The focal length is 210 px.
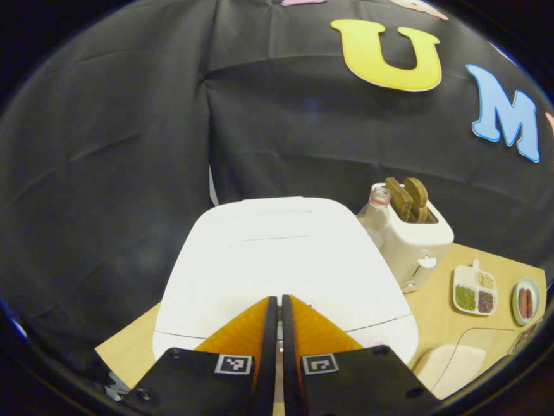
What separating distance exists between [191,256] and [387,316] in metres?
0.222

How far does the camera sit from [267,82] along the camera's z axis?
0.593m

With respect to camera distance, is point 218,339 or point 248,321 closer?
point 218,339

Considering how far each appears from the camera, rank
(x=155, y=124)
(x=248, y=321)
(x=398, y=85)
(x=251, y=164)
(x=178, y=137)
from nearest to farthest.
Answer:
(x=248, y=321), (x=398, y=85), (x=155, y=124), (x=178, y=137), (x=251, y=164)

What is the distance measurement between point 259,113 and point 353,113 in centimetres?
33.3

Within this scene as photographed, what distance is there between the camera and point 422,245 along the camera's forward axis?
0.881 feet

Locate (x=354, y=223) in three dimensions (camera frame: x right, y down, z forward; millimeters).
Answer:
(101, 23, 250)

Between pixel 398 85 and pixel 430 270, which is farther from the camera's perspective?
pixel 398 85

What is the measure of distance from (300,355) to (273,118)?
734 millimetres

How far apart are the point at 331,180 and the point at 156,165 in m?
0.624

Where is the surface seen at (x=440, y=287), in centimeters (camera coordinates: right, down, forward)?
(37.9, 20.5, 31.9)

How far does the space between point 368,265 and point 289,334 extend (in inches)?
5.72

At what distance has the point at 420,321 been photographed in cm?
26.0

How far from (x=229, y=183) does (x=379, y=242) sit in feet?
2.304

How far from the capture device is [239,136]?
74.9cm

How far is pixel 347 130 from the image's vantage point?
574 mm

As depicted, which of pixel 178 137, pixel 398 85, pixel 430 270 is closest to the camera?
pixel 430 270

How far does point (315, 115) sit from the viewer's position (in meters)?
0.593

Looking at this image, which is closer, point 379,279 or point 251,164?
point 379,279

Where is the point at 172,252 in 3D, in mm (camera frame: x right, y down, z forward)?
(-432, 208, 737)

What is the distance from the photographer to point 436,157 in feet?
1.552

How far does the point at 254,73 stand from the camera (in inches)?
23.19

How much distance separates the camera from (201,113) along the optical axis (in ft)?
2.284
